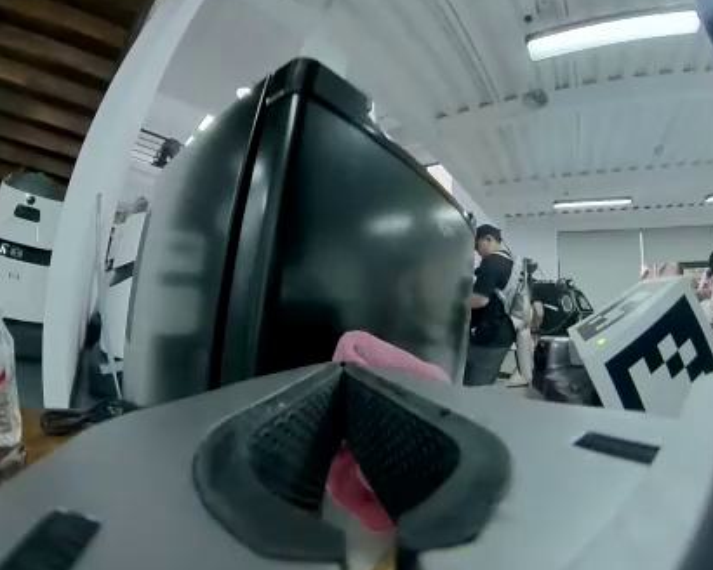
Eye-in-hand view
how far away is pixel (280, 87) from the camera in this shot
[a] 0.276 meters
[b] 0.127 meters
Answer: [b] 0.127 meters
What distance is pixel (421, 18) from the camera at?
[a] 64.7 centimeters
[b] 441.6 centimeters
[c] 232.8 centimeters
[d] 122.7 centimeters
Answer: [d] 122.7 centimeters
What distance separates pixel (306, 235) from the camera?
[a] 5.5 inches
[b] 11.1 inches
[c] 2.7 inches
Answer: [a] 5.5 inches
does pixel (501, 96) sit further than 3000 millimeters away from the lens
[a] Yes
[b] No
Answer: [b] No
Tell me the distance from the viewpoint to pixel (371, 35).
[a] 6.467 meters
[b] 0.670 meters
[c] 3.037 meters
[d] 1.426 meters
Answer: [d] 1.426 meters
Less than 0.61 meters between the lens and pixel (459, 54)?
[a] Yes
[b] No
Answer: [b] No
